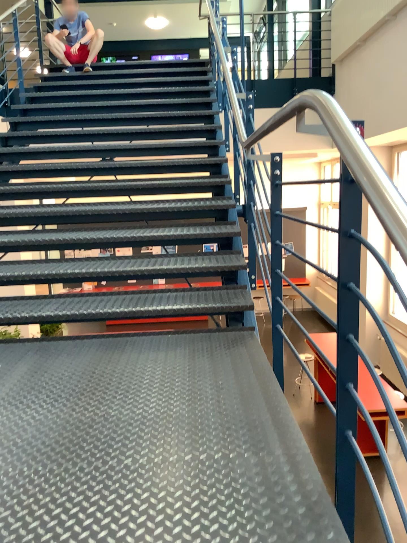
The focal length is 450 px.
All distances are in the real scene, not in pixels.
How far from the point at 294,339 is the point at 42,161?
3.03 meters

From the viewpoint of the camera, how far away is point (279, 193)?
2037 millimetres

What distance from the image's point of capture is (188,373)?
196 cm

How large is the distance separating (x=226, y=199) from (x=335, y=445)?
244cm

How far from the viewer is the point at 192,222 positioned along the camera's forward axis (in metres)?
3.23

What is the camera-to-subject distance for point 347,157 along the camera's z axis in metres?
0.75

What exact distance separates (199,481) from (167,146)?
338cm

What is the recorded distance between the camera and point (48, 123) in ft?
14.9

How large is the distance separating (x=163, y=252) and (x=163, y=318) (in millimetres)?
610

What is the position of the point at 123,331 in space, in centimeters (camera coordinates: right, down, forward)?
(-44, 36, 250)

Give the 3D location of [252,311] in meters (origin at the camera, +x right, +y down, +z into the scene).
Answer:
(0.27, 0.25, 2.47)

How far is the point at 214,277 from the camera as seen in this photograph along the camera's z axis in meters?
2.84

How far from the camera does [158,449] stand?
1.39 meters

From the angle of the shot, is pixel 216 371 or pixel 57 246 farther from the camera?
pixel 57 246

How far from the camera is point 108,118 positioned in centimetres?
464

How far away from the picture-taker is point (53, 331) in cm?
247

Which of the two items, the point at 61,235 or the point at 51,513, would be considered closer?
the point at 51,513

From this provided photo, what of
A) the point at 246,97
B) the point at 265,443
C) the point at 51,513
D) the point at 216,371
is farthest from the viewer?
the point at 246,97

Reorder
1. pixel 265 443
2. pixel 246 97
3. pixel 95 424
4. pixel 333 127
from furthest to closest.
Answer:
pixel 246 97
pixel 95 424
pixel 265 443
pixel 333 127

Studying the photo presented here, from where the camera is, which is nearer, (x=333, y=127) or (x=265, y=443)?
(x=333, y=127)

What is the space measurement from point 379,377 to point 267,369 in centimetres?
113

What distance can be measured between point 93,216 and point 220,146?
1.38 meters

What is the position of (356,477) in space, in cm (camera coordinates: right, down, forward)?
(40, 55, 117)
